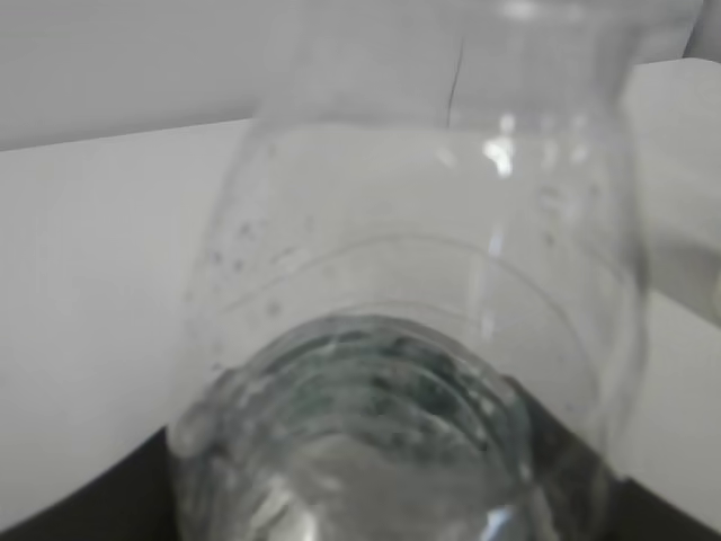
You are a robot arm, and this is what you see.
1. How far is the surface at x=334, y=281 from where the picture was taken (millimetres)? Roughly is fine.
Depth: 257 millimetres.
2. how far away is the surface at x=334, y=281 from the surface at x=392, y=167
Measure in millimetres. Roughly is fine.
Roughly 131 millimetres in a straight line.
3. Can you see whether the surface at x=270, y=250 or the surface at x=522, y=126 is farther from the camera?
The surface at x=522, y=126 is farther.
4. Say how much deeper the surface at x=690, y=91 sits than the surface at x=392, y=167. Measure in millimetres. Roughly is fine.
by 221 millimetres
5. Give the depth of the surface at x=240, y=91 relative to the camera. Measure in millimetres. Roughly is fine.
That's 406 millimetres.
